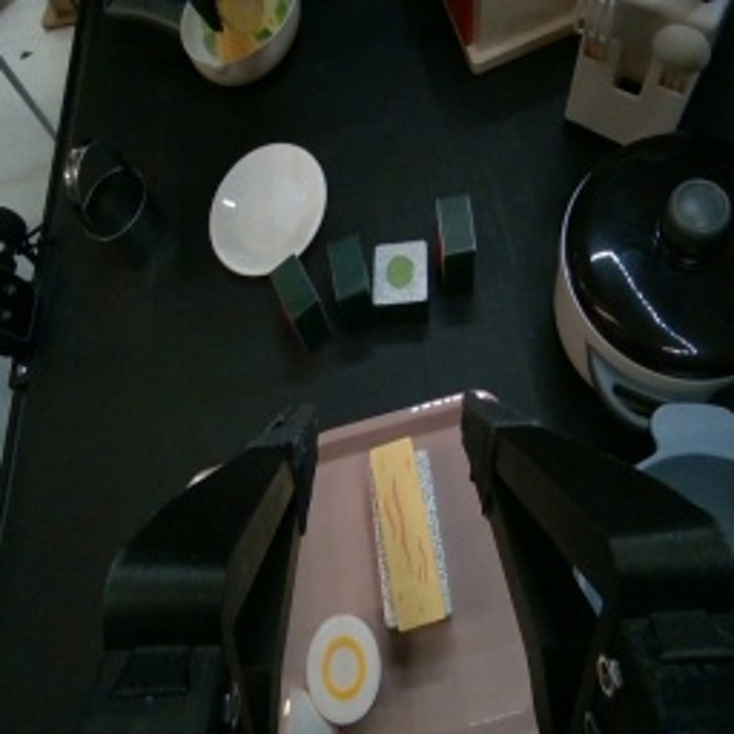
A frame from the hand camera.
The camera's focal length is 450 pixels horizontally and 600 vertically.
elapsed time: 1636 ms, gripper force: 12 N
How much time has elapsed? The elapsed time is 1636 ms.
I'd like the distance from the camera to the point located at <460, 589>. 32.6 cm
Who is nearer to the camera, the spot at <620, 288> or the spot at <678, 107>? The spot at <620, 288>
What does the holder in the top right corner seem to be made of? It seems to be made of wood, painted a pale colour.
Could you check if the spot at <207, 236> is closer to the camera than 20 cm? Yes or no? No
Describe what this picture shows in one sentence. A two-fingered gripper is held over a pink tray of toy food on a black table, with toy sushi pieces, a white dish, a bowl and a lidded pot around it.
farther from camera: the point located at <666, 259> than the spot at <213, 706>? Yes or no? Yes
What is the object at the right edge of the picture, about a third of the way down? It is a pale pot with a shiny black lid.
